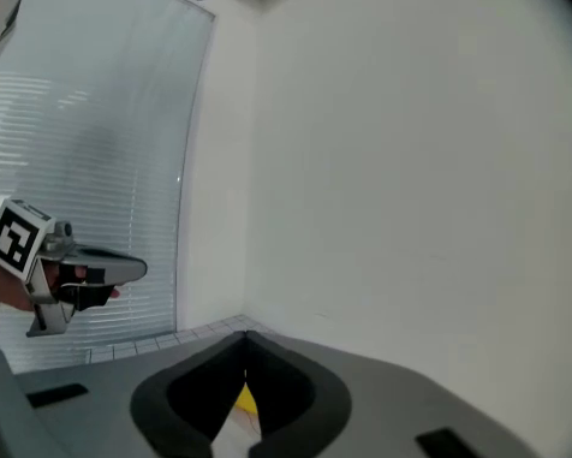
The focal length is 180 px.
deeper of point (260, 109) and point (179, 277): Point (260, 109)
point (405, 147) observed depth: 0.419 metres
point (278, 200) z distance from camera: 0.657 metres
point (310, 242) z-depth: 0.564 metres
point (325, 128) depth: 0.560 metres
